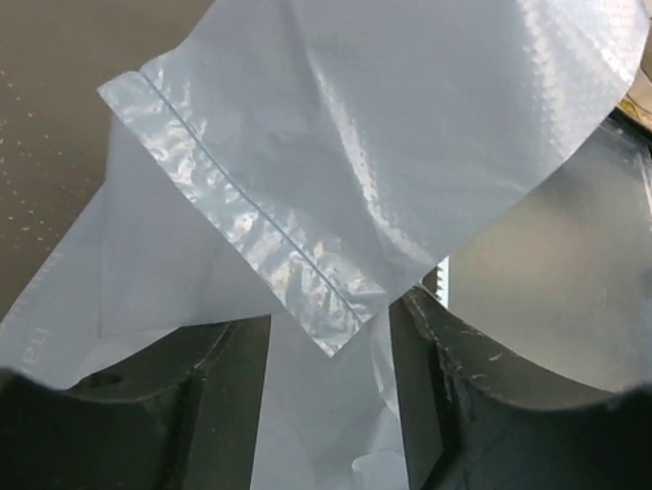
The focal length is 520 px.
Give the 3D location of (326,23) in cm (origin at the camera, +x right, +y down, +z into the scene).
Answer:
(0.0, -3.2, 7.3)

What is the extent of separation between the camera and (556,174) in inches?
27.43

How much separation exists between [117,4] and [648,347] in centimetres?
70.9

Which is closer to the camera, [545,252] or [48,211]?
[48,211]

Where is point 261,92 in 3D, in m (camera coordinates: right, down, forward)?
(-0.010, -0.023, 0.077)

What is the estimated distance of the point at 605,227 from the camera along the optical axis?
0.70 meters

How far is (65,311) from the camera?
0.34 m

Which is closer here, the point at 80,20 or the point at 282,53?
the point at 282,53

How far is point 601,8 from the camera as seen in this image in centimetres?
7.1

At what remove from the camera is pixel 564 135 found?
2.80 inches

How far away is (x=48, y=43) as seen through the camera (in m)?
0.41

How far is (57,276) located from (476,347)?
0.33 meters

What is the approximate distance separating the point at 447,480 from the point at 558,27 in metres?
0.06

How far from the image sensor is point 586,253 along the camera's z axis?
2.156 ft

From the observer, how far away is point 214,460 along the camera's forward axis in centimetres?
8.1

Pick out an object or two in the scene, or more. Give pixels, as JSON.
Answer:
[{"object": "trash bag", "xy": [423, 97]}]

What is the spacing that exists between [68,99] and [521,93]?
0.42 meters

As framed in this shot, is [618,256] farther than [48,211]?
Yes
